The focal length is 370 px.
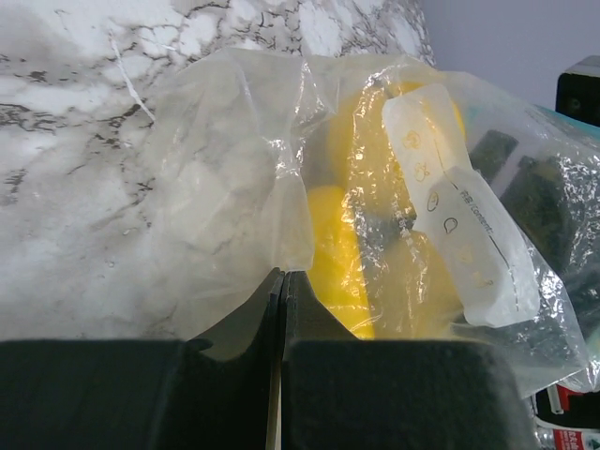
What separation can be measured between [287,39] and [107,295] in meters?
0.20

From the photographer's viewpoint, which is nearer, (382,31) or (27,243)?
(27,243)

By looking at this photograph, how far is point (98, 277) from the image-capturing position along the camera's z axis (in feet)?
0.40

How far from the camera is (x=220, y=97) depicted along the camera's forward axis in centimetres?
18.3

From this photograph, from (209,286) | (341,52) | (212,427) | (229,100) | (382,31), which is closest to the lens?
(212,427)

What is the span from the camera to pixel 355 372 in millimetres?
31

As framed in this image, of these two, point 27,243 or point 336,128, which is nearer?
point 27,243

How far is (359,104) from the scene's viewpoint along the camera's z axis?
0.655 ft

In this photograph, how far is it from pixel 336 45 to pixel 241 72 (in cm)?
13.6

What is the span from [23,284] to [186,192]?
0.07m

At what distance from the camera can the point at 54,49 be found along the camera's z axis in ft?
0.40

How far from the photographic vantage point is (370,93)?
200 mm

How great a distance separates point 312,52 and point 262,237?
0.16m

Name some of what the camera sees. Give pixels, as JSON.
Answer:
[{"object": "thin film", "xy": [235, 187]}]

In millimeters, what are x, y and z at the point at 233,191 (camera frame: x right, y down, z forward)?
(-34, -19, 180)

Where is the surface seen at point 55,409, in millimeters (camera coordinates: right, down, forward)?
(-20, 15, 30)

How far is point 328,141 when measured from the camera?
20.3cm

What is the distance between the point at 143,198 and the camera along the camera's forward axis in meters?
0.14
